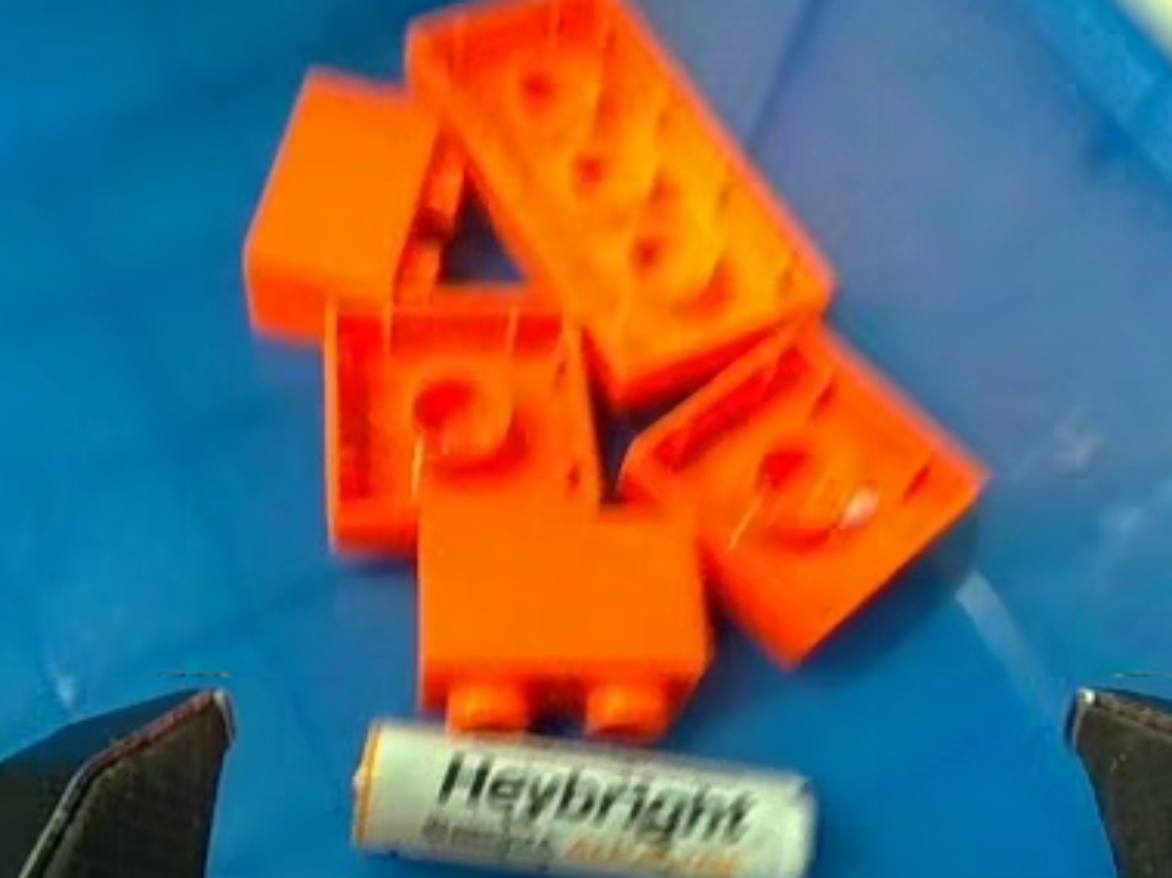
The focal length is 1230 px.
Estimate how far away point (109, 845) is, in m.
0.078
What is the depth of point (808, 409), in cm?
15.1
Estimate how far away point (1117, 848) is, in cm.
9.8
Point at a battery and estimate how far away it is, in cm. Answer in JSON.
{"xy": [567, 811], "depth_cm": 12.7}
